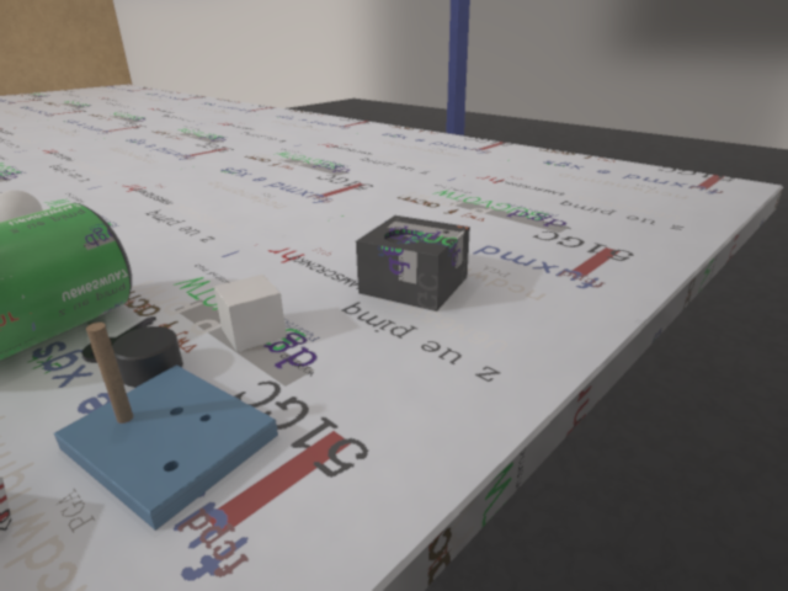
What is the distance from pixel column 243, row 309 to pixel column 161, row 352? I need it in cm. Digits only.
4.9
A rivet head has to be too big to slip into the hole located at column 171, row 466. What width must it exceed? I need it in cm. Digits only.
0.6
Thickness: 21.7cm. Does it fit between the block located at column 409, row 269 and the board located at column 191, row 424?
No.
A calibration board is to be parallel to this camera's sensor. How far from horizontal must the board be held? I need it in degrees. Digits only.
62
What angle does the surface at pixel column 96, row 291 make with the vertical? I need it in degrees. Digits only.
11
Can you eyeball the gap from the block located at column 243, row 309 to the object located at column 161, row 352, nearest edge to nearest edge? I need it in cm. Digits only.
3.0
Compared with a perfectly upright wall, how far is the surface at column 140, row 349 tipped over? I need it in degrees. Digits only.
90
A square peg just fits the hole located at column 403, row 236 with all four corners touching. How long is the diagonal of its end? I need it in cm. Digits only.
2.8
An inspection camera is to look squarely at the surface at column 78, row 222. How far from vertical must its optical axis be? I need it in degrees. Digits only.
30
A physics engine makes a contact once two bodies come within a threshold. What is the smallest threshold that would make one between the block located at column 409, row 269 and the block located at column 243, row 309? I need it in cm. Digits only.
6.6
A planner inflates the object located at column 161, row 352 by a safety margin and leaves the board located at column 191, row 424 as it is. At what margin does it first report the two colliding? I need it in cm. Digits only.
0.4
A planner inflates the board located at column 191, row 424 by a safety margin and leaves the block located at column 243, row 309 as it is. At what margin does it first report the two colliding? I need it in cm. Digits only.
3.5
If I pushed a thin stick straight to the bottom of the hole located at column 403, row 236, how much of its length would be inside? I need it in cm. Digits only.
0.5
